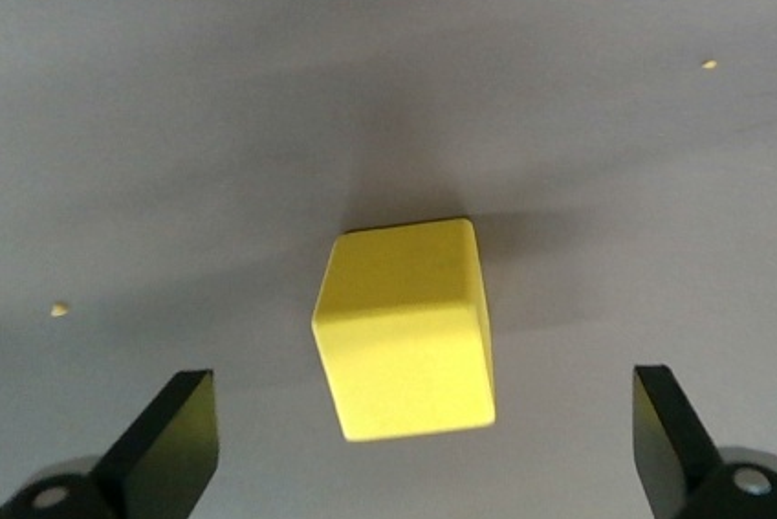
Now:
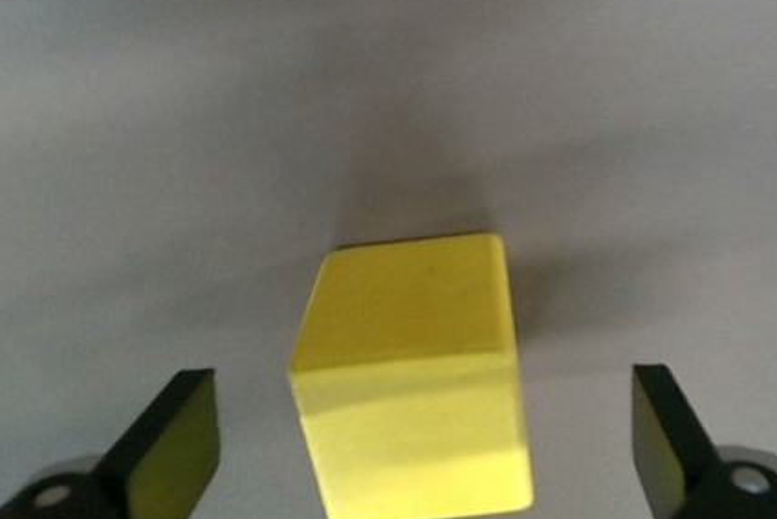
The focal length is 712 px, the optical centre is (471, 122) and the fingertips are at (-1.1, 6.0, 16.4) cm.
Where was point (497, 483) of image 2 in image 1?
[468, 404]
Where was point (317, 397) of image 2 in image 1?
[334, 342]
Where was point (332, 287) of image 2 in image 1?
[342, 261]
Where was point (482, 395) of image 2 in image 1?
[456, 339]
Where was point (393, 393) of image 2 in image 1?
[390, 339]
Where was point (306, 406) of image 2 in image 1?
[326, 348]
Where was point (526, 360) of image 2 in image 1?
[496, 316]
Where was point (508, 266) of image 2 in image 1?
[477, 244]
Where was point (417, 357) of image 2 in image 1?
[407, 312]
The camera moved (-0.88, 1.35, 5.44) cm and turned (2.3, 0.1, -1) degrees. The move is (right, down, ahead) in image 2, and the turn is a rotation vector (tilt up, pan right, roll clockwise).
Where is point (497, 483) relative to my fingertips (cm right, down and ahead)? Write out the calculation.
Same point in image 1: (468, 404)
Lens distortion: small
Without the rotation = (468, 404) rotated by (-2.3, -0.1, 1) degrees = (461, 438)
Shift in y = 438 - 483 = -45 px
Pixels from centre = 438 - 122 = 316 px
Depth = (focal length * move down - pixels from centre * move ahead) / shift = (712 * 1.35 - 316 * 5.44) / (-45) = (961.2 - 1719.04) / (-45) = -757.84 / (-45) = 16.8 cm
Right of the camera = (x - centre x) * depth / focal length = (497 - 471) * 16.8 / 712 = 0.6 cm
Down from the camera = (y - centre y) * depth / focal length = (483 - 122) * 16.8 / 712 = 8.5 cm
Offset = (right, down, depth) - fingertips = (0.6, 8.5, 16.8) - (-1.1, 6.0, 16.4) = (1.7, 2.5, 0.4) cm
Between the fingers? no
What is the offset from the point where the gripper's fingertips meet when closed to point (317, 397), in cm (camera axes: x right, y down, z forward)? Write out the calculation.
Same point in image 1: (334, 342)
Lens distortion: small
Without the rotation = (334, 342) rotated by (-2.3, -0.1, 1) degrees = (327, 371)
Shift in y = 371 - 397 = -26 px
Pixels from centre = 371 - 122 = 249 px
Depth = (focal length * move down - pixels from centre * move ahead) / shift = (712 * 1.35 - 249 * 5.44) / (-26) = (961.2 - 1354.56) / (-26) = -393.36 / (-26) = 15.1 cm
Right of the camera = (x - centre x) * depth / focal length = (317 - 471) * 15.1 / 712 = -3.3 cm
Down from the camera = (y - centre y) * depth / focal length = (397 - 122) * 15.1 / 712 = 5.8 cm
Offset = (right, down, depth) - fingertips = (-3.3, 5.8, 15.1) - (-1.1, 6.0, 16.4) = (-2.2, -0.2, -1.3) cm
Between the fingers? maybe
